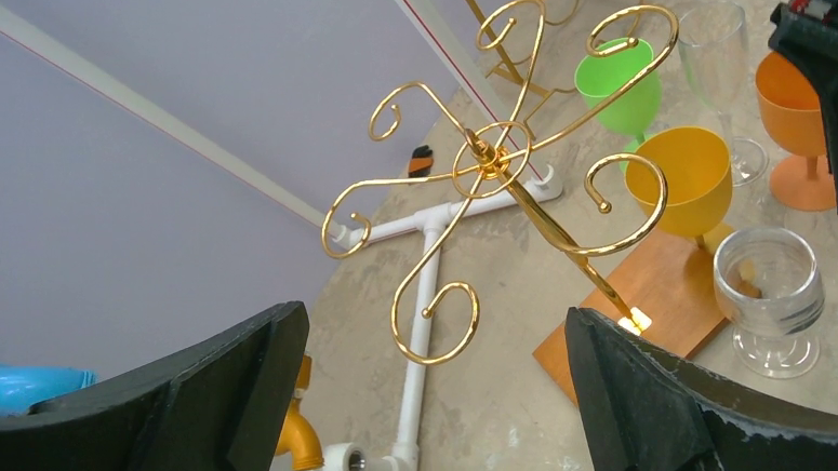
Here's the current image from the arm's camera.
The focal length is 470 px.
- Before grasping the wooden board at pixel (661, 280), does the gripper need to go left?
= no
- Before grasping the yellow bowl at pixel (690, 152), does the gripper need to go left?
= no
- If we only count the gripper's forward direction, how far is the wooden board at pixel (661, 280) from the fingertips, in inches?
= 7.9
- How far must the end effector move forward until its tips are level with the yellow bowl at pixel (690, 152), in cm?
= 24.8
